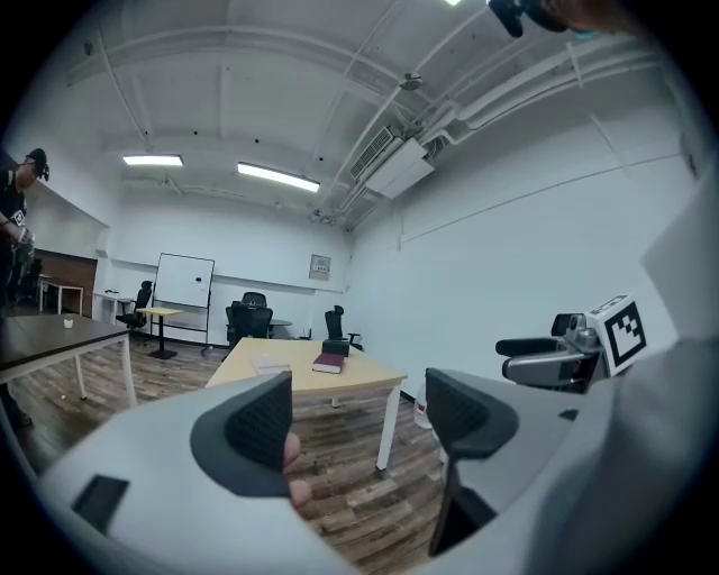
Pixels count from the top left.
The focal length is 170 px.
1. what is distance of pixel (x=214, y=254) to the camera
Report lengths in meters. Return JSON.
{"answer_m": 2.64}
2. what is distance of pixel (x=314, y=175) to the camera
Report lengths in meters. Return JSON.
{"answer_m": 2.46}
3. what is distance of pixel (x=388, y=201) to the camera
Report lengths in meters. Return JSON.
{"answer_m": 2.82}
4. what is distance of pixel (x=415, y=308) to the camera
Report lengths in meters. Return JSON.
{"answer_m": 2.01}
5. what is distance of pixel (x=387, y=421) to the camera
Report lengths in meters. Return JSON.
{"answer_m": 0.88}
